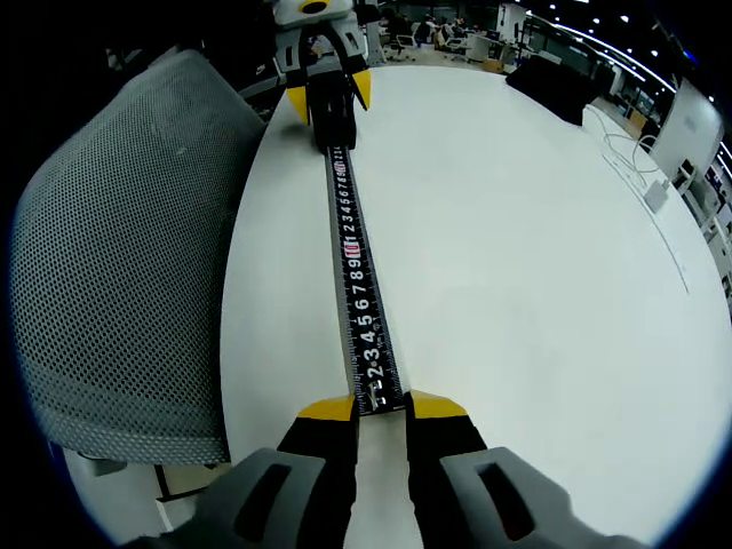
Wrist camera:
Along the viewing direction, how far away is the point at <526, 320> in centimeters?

14.2

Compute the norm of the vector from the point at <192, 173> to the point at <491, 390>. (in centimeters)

31.5

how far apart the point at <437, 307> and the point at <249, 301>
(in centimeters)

13.2

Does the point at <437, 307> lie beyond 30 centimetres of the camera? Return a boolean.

false

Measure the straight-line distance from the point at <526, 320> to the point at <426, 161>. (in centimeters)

17.6

